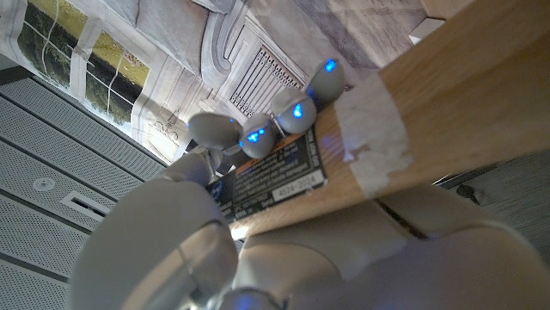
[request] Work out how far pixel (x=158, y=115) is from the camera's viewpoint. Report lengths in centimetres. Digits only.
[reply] 62.1
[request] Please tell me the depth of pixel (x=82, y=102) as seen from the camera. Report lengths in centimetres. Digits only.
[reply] 63.4
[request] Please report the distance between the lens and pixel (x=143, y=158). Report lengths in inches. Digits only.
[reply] 56.0
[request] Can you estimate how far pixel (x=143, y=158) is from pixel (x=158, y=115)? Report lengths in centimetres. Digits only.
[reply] 99.4
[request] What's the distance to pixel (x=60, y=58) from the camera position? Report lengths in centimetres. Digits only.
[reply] 56.0
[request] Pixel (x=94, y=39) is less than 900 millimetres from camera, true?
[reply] Yep
